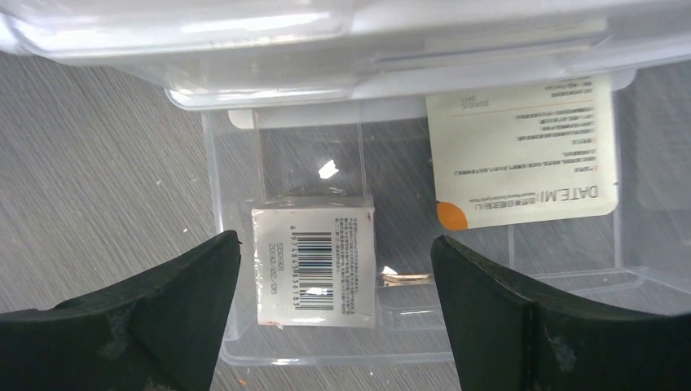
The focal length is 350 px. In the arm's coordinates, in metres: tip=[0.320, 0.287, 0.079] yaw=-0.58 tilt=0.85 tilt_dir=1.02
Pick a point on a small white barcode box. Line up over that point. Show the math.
Small white barcode box: at (315, 268)
Spot straight below the gripper: (335, 239)
Error right in the image: about -0.009 m
Error up in the image: about -0.013 m
Image right, in the arm's axes = (cos(yaw), sin(yaw)) = (cos(-0.58), sin(-0.58)) = (0.836, -0.548)
Image up, in the arm's axes = (-sin(yaw), cos(yaw)) = (0.548, 0.836)
Move = error right * image right + error up * image up = -0.009 * (0.836, -0.548) + (-0.013) * (0.548, 0.836) = (-0.015, -0.006) m
Goal = tip + move = (0.320, 0.287) + (-0.015, -0.006) = (0.305, 0.281) m
Length of the move = sqrt((-0.015)^2 + (-0.006)^2) = 0.016 m
Already lined up (within 0.02 m)? 0.016 < 0.02, so yes
